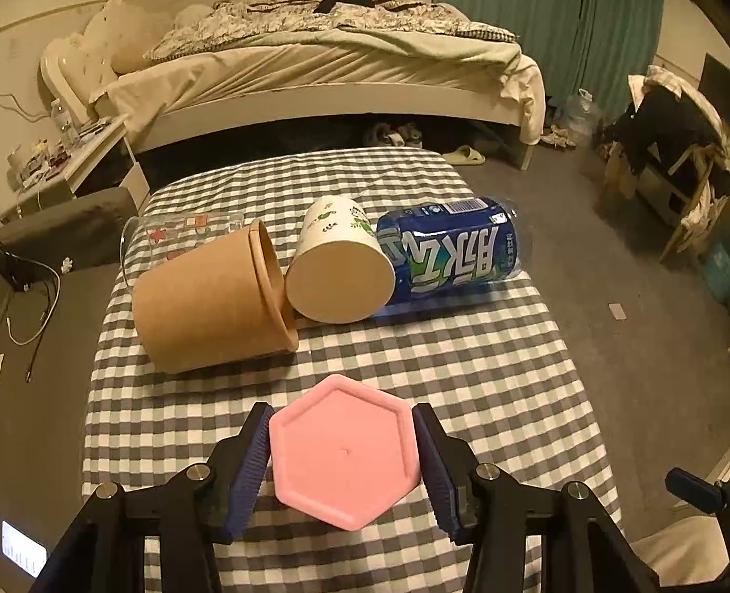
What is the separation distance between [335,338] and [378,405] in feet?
0.427

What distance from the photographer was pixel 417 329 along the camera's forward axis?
235 mm

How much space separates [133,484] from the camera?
0.147 m

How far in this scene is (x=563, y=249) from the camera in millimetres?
1111

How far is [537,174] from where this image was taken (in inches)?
58.09

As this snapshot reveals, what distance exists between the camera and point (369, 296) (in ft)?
0.712

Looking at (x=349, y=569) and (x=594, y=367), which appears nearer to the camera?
(x=349, y=569)

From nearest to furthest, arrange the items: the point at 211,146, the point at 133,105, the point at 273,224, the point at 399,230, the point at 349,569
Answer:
the point at 349,569 → the point at 399,230 → the point at 273,224 → the point at 133,105 → the point at 211,146

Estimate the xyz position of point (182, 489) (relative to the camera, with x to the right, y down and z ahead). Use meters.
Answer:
(-0.044, 0.046, 0.059)

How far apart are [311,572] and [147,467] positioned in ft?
0.419

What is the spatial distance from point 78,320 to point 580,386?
792 millimetres

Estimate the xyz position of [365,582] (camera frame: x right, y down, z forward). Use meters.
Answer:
(0.004, 0.160, 0.129)

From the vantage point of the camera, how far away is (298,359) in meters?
0.216

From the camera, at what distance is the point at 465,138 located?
1.514 meters

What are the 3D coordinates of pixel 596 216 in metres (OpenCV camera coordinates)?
(1.197, -0.442, 1.315)

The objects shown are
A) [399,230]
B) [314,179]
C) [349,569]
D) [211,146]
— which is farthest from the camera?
[211,146]

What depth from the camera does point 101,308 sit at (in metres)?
0.484

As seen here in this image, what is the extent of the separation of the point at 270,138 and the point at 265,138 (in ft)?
0.085

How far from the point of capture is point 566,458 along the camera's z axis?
175 millimetres

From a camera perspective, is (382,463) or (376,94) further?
(376,94)

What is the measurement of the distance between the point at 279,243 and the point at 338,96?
3.591ft

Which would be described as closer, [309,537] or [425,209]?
[309,537]

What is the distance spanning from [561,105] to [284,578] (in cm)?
327.1
